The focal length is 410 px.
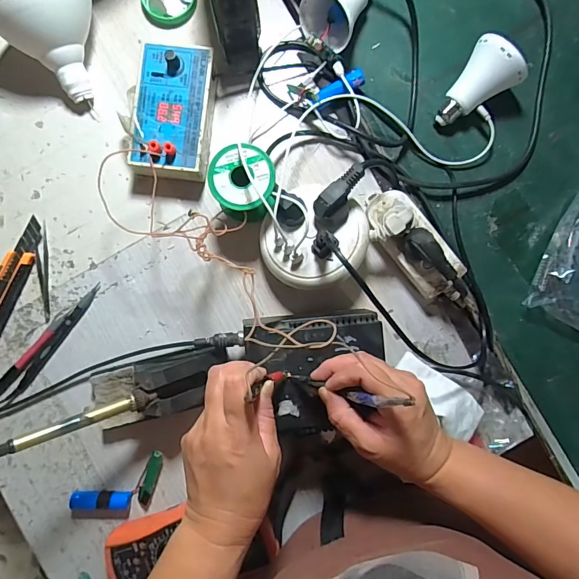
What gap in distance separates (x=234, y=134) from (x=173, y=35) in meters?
0.144

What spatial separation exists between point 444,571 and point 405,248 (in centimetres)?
28.4

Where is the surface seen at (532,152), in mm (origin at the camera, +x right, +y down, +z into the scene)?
(289, -164, 493)

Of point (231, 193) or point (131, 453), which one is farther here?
point (131, 453)

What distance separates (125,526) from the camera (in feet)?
1.490

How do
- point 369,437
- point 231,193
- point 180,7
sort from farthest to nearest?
1. point 180,7
2. point 231,193
3. point 369,437

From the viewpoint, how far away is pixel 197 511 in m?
0.294

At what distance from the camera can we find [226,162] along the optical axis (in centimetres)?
41.2

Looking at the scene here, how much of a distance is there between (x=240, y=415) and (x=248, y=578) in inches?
10.09

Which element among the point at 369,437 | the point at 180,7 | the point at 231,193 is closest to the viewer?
the point at 369,437

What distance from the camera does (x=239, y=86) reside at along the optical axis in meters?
0.481

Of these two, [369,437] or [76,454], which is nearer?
[369,437]

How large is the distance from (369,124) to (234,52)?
0.182m

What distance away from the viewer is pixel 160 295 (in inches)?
18.90

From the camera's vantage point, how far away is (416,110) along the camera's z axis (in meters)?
0.488

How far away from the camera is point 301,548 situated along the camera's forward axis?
0.382 metres

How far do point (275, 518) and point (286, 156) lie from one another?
42.0cm

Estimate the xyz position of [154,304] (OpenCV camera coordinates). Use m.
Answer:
(-0.161, 0.018, 0.480)

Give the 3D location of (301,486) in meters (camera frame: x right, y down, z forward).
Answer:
(0.013, 0.231, 0.484)

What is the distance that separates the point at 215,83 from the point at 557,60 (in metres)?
0.407

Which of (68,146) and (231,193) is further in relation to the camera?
(68,146)

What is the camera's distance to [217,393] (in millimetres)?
307

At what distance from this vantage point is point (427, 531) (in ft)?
1.117
